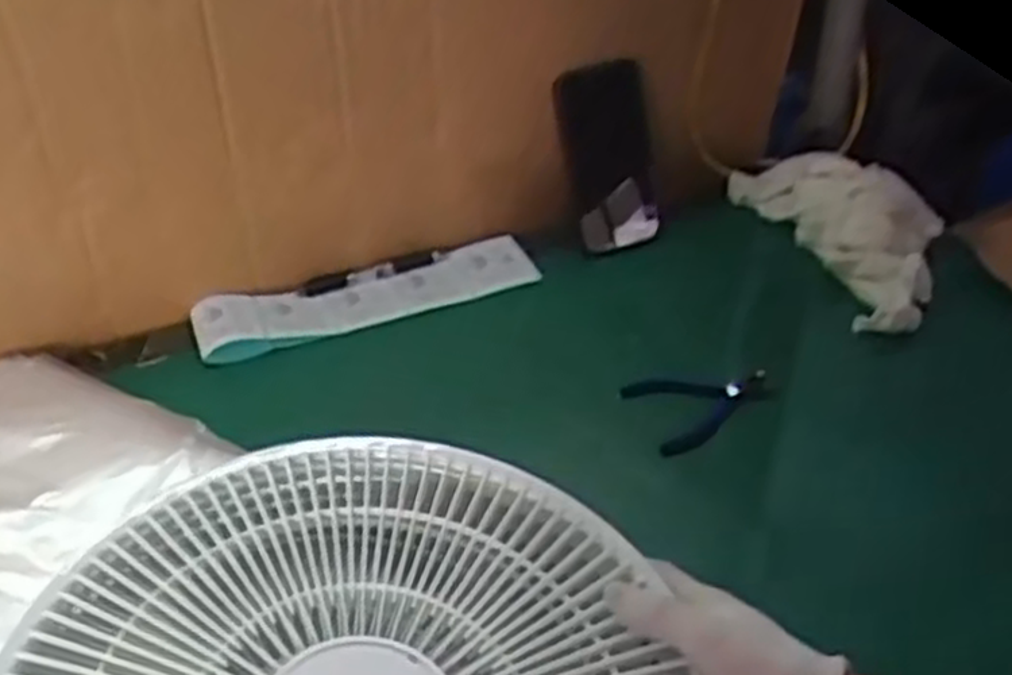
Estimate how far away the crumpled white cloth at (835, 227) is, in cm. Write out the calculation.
Edges: (767, 169), (917, 328)
Physical span ≈ 19.1 cm
Span in the image = √((917 − 767)² + (328 − 169)²) = 219 px
Focal length ≈ 1050 px
Depth = focal length × physical span ÷ span in the image = 1050 × 19.1 ÷ 219 = 91.6 cm
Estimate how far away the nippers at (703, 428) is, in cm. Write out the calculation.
Edges: (619, 394), (765, 380)
Physical span ≈ 11.4 cm
Span in the image = √((765 − 619)² + (394 − 380)²) = 147 px
Depth = focal length × physical span ÷ span in the image = 1050 × 11.4 ÷ 147 = 81.4 cm
